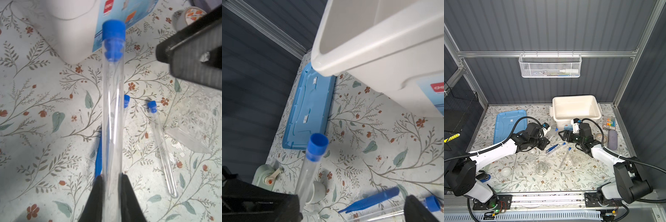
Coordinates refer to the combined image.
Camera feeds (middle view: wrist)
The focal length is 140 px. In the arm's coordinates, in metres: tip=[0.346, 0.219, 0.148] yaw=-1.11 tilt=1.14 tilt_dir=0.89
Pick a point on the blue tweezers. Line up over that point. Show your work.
Blue tweezers: at (372, 199)
Spot straight below the gripper: (420, 203)
Offset right in the picture ≈ -0.067 m
Offset up in the picture ≈ 0.005 m
Picture right, in the arm's axes = (cos(yaw), sin(yaw)) = (cos(-1.11), sin(-1.11)) = (0.445, -0.896)
Picture up, in the arm's axes = (-sin(yaw), cos(yaw)) = (0.896, 0.445)
Move = offset right · picture right + offset up · picture up = -0.067 · (0.445, -0.896) + 0.005 · (0.896, 0.445) = (-0.025, 0.062) m
Target = tip + move = (0.346, 0.219) + (-0.025, 0.062) = (0.321, 0.281) m
Length of the move = √((-0.025)² + 0.062²) = 0.067 m
Lined up before the move (within 0.02 m)? 0.067 ≥ 0.02, so no
